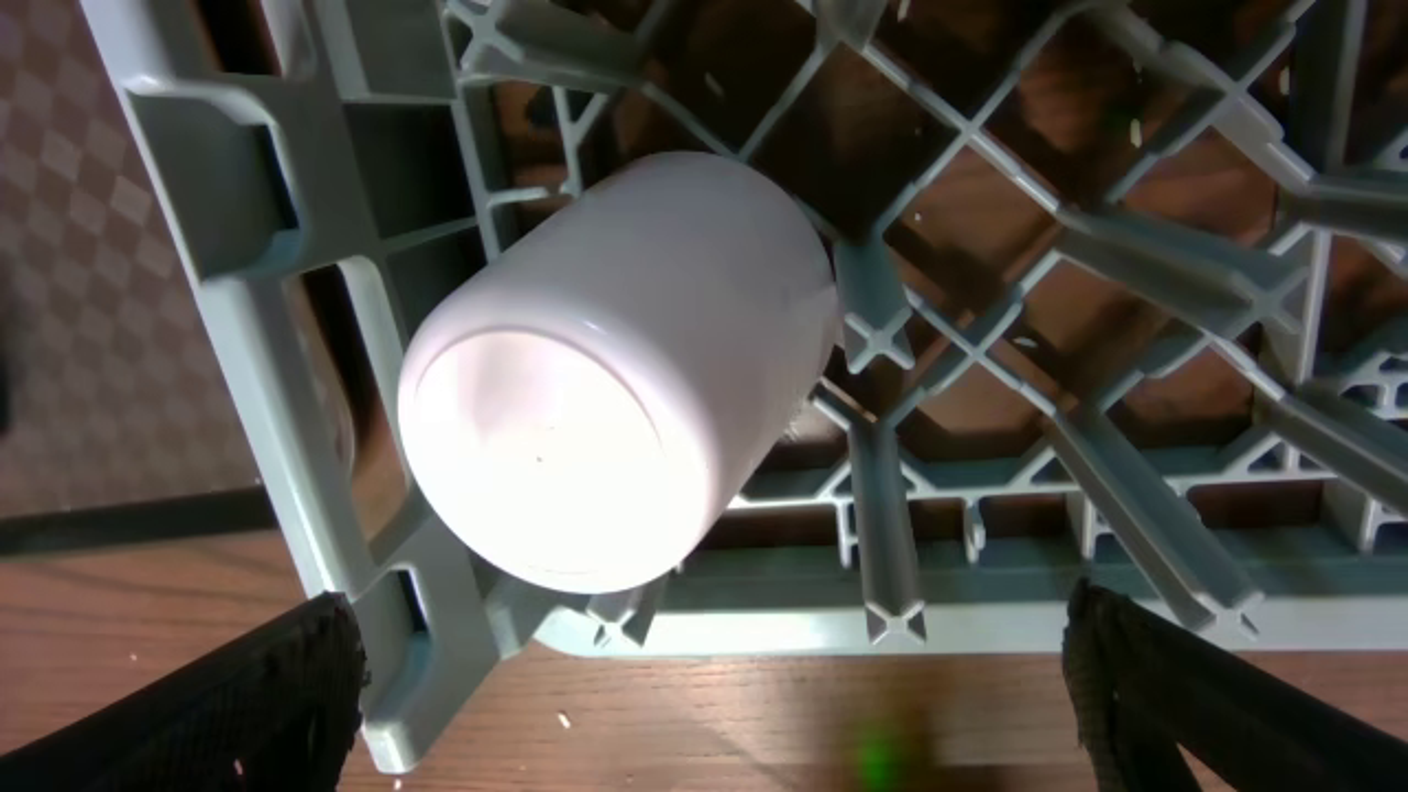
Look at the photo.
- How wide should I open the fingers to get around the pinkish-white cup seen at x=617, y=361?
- About 5 centimetres.
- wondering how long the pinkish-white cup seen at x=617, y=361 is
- About 10 centimetres.
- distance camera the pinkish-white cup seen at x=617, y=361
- About 10 centimetres.
